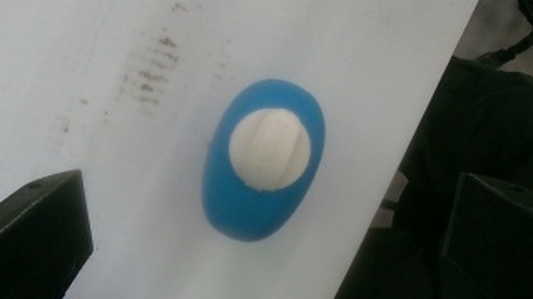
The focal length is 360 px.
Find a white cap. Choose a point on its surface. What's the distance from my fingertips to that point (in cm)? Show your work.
Where the fingertips would meet: at (261, 194), depth ~ 11.4 cm
White cap: at (269, 147), depth ~ 13.9 cm
Forward = object depth - fingertip depth = 13.9 - 11.4 = 2.5 cm
Right of the fingertips ~ 0.5 cm
Down from the fingertips ~ -1.6 cm
Straight-line distance = sqrt(forward**2 + right**2 + down**2) = sqrt(2.5**2 + 0.5**2 + (-1.6)**2) = 3.0 cm
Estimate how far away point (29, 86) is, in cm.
34.0
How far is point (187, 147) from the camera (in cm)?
33.6
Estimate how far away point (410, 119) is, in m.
0.327
